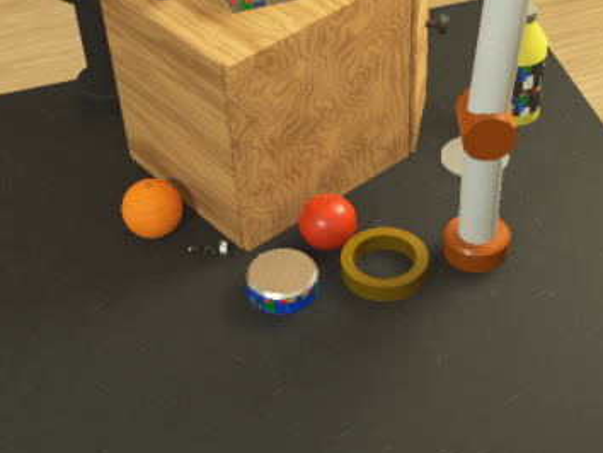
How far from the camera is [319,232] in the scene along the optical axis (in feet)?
4.68

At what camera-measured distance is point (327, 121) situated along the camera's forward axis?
1.45 meters

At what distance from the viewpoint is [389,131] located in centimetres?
153.9

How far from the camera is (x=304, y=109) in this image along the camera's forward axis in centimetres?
140.5

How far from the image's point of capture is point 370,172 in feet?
5.11

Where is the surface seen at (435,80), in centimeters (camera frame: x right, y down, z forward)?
(18.9, -20.7, 171.5)

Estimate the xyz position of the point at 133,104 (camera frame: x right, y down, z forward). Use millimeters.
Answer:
(-220, -160, 1531)

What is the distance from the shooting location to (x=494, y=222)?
4.594 ft

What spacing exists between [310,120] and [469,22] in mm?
494

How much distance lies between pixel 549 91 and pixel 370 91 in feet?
1.09

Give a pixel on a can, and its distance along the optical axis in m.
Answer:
(281, 281), 1.382 m

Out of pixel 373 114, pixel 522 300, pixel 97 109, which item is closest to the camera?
pixel 522 300

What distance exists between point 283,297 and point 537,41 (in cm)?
48.8

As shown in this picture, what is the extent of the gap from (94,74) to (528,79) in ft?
1.98

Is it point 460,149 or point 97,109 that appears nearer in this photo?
point 460,149

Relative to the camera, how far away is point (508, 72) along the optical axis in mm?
1251

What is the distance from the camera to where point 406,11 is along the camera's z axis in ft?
4.71
